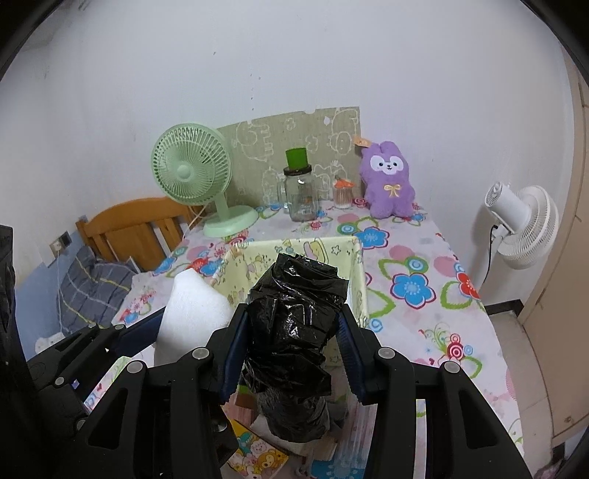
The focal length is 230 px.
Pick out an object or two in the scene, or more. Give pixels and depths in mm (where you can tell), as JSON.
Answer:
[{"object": "foam roll", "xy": [190, 313], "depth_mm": 126}, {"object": "white floor fan", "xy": [522, 225]}, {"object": "yellow box", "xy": [294, 251]}]

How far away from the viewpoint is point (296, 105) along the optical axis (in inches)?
21.20

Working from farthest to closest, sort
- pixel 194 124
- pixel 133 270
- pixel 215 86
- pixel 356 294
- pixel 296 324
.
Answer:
pixel 133 270 > pixel 215 86 > pixel 194 124 > pixel 356 294 > pixel 296 324

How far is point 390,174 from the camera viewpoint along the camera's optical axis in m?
0.506

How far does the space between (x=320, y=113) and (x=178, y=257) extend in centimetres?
55.2

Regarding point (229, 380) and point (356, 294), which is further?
point (356, 294)

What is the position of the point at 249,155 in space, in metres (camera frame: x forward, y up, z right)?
(0.641, 0.296, -0.134)

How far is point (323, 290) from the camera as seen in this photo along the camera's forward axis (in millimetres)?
104

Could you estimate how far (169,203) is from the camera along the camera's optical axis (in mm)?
731

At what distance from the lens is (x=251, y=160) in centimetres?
65.0

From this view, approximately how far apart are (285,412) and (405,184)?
563 millimetres

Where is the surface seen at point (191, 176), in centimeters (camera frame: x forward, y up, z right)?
(45.8, 17.2, -22.9)

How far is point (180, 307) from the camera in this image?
5.09 inches

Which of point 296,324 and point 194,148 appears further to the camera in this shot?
point 194,148

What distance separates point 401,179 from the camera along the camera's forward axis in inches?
19.84

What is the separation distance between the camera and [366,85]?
0.472 m

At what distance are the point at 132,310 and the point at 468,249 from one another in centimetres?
108.7

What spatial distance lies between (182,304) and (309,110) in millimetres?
604
